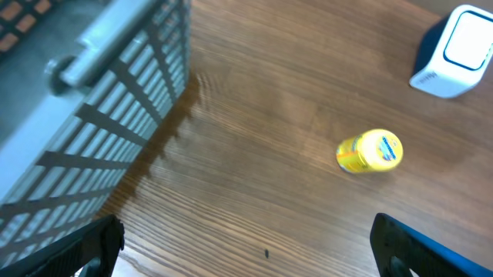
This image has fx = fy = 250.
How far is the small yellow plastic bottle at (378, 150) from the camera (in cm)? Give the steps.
Physical size ≈ 9.3 cm
Opposite edges: (337, 152), (402, 149)
Size in the image = √((402 - 337)² + (152 - 149)²) = 65 px
Distance = focal length · physical size / size in the image = 250 · 9.3 / 65 = 35.8 cm
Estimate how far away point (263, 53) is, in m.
0.44
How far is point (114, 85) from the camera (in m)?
0.17
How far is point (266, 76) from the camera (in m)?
0.43
